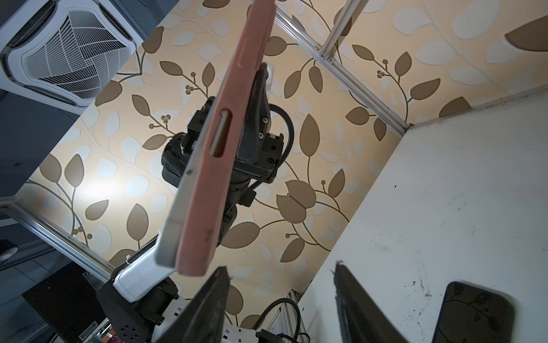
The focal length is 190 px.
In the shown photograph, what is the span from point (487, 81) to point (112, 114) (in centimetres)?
109.8

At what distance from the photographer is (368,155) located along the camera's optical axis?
2.549 feet

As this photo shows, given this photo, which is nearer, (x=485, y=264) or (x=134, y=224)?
(x=485, y=264)

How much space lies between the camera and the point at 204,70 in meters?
0.71

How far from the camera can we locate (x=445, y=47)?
46.7 cm

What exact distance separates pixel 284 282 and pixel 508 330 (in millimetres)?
592

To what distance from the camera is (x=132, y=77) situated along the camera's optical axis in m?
0.67

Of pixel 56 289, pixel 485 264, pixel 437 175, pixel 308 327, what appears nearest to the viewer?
pixel 485 264

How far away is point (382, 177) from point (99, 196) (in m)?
0.97

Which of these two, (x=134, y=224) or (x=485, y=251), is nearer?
(x=485, y=251)

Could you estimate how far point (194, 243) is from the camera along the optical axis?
0.238ft

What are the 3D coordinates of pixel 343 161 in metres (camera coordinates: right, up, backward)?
(0.247, 0.022, -0.763)

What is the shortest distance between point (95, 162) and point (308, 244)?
0.80 meters

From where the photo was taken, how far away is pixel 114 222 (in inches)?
25.64

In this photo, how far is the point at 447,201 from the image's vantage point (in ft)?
1.33

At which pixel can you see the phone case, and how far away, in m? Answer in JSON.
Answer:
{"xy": [213, 165], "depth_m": 0.083}

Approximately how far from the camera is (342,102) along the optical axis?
77.1 cm

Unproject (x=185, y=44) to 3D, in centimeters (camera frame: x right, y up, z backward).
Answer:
(-34.7, 41.9, -70.0)
